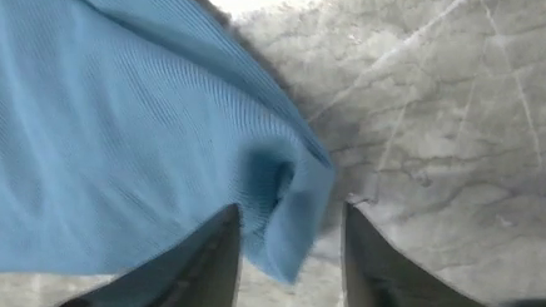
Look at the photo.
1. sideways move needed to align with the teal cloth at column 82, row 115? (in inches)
left 3.5
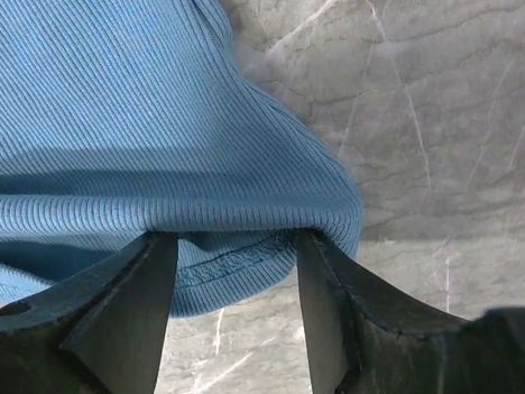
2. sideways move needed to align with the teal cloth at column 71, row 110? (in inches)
left 1.9
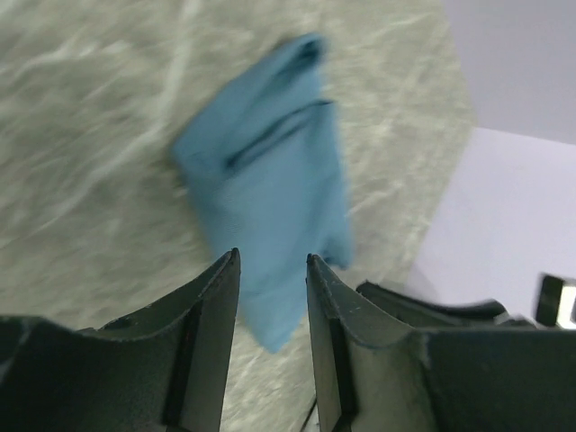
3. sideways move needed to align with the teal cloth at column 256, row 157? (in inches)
left 0.6
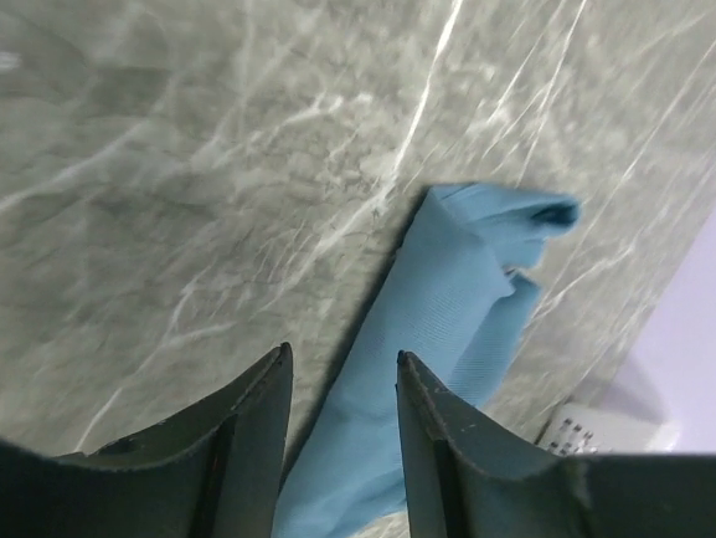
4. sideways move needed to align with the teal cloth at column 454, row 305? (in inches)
right 1.9
